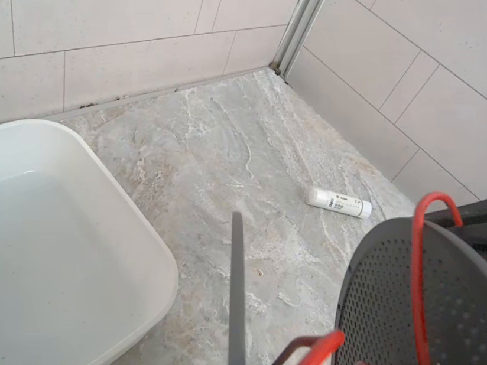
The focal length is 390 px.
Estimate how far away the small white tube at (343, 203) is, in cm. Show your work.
True size ≈ 10.0 cm
Edge pixels: (307, 194), (371, 211)
Size in the image = √((371 - 307)² + (211 - 194)²) = 66 px
Depth = focal length · true size / size in the image = 390 · 10.0 / 66 = 59.1 cm
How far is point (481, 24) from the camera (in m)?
0.589
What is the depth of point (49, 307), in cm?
36.4
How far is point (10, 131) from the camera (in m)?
0.400
